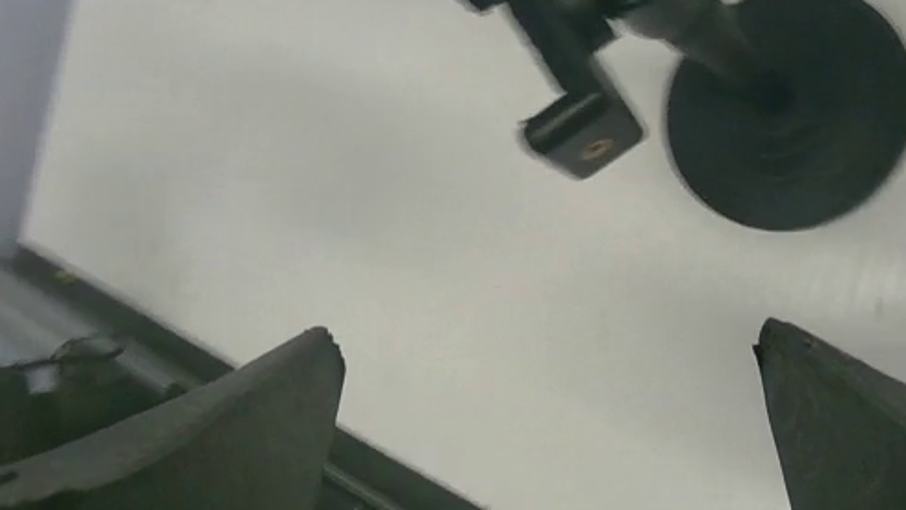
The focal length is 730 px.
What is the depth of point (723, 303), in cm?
34.5
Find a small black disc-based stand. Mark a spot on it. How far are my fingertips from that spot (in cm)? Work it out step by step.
Where the fingertips would meet: pixel (549, 336), depth ≈ 14.9 cm
Small black disc-based stand: pixel (786, 167), depth ≈ 32.2 cm
Forward = object depth − fingertip depth = 32.2 − 14.9 = 17.3 cm
Right of the fingertips ≈ 10.4 cm
Down from the fingertips ≈ -5.5 cm
Distance = √(forward² + right² + down²) = √(17.3² + 10.4² + (-5.5)²) = 20.9 cm
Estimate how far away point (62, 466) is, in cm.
7.9
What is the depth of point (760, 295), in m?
0.337
